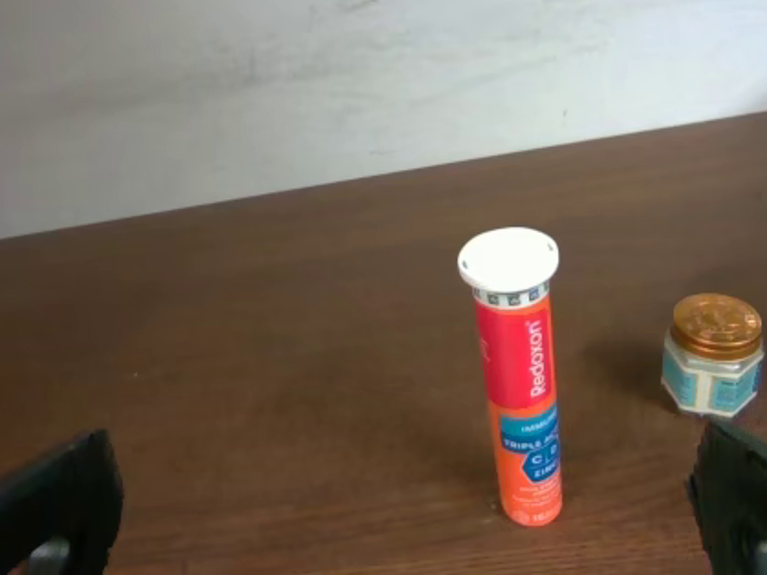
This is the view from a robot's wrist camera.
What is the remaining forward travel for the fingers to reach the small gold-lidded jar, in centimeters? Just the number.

15.3

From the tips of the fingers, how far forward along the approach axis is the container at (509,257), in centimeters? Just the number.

10.7

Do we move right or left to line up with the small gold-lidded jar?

right

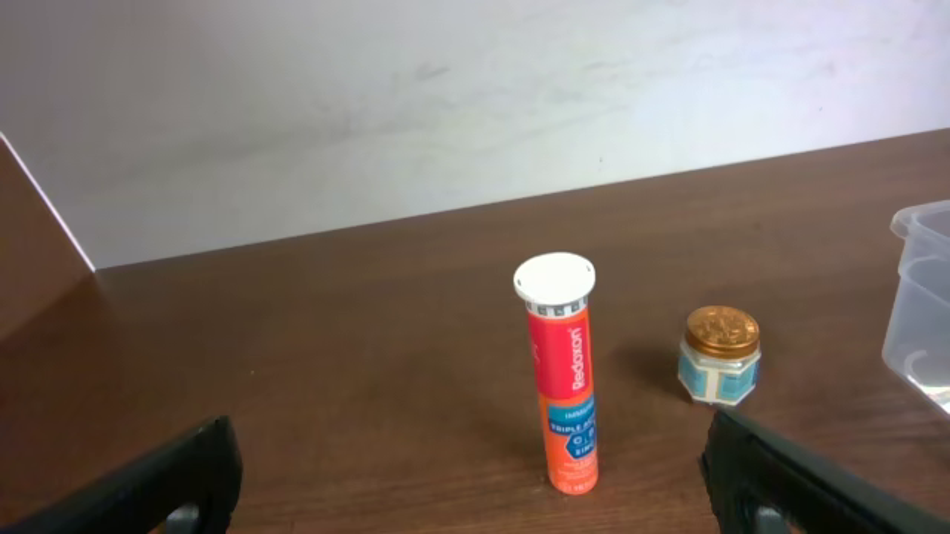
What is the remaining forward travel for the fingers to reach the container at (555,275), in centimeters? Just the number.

10.8

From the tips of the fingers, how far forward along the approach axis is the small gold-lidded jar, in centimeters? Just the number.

15.3

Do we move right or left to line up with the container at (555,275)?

right

